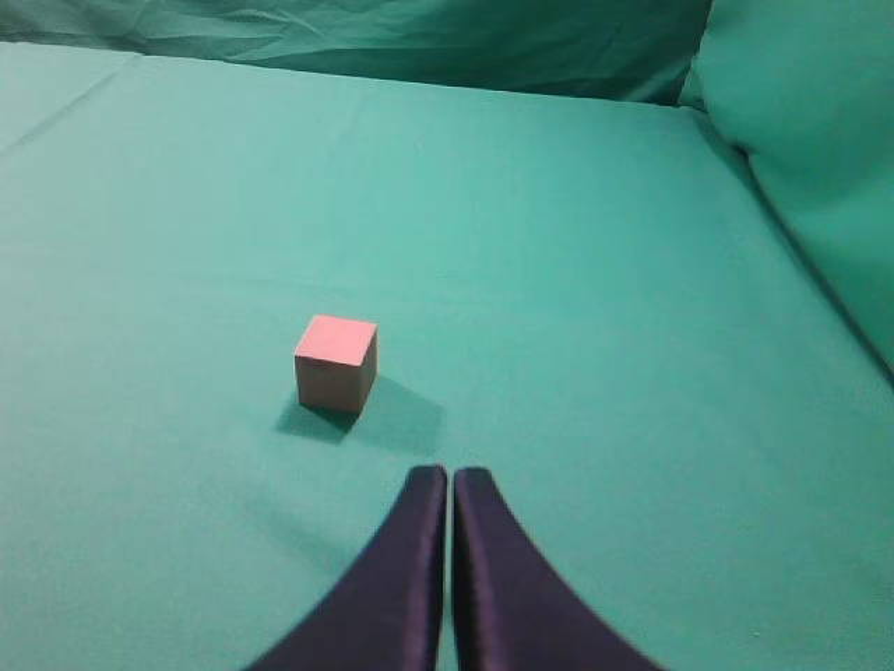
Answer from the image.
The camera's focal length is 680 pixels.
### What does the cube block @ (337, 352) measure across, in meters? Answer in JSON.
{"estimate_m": 0.039}

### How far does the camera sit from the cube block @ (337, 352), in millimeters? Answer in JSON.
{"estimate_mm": 306}

